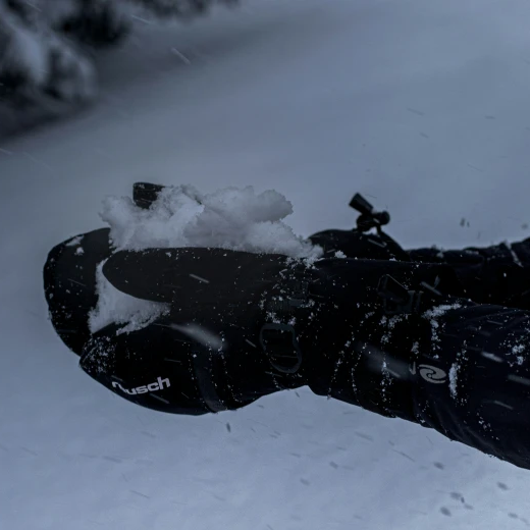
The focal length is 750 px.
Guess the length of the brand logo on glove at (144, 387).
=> 41 millimetres.
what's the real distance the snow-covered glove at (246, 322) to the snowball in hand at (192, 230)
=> 89 millimetres.
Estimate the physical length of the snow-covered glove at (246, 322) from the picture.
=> 253 millimetres.
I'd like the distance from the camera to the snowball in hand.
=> 543 millimetres.
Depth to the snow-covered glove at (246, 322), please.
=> 494 millimetres.
